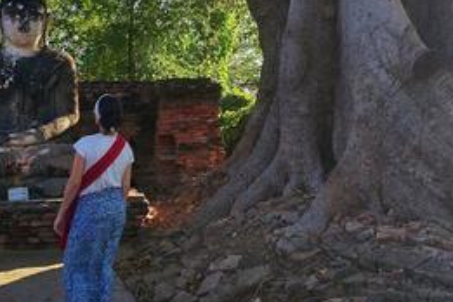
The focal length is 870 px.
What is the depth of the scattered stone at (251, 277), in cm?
532.4
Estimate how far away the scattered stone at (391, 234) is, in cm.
526.6
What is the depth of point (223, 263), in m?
5.648
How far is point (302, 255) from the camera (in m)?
5.348
